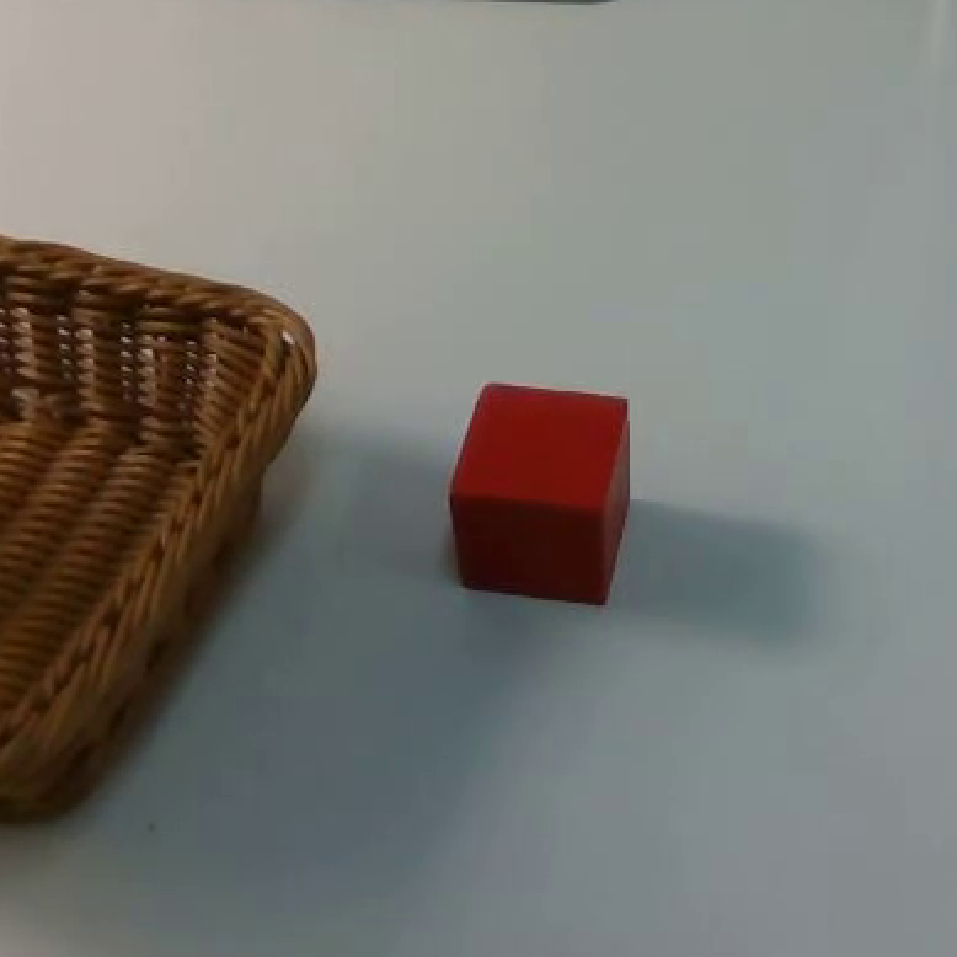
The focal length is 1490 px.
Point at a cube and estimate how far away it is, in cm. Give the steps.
Position in the image: (537, 493)
Edges: (527, 597), (553, 389)
Span in pixels = √((553 - 527)² + (597 - 389)²) = 210 px
True span ≈ 6.9 cm
Depth = focal length · true span / span in pixels = 1490 · 6.9 / 210 = 49.0 cm
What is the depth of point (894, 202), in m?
0.631
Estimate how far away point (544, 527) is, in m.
0.467
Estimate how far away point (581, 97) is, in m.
0.685
